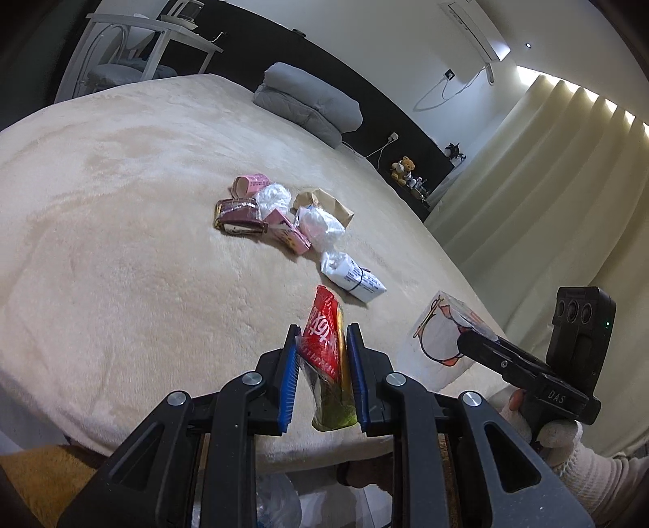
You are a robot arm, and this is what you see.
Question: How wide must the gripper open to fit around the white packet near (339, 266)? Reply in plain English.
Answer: Best guess: 3.2 centimeters.

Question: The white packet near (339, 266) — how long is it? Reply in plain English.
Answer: It's 8.5 centimeters long.

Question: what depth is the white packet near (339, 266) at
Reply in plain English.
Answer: Estimated at 28.4 centimeters.

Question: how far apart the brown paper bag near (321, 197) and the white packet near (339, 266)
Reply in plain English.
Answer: Just about 15.3 centimeters.

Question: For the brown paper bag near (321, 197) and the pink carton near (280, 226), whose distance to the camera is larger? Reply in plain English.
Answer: Probably the brown paper bag.

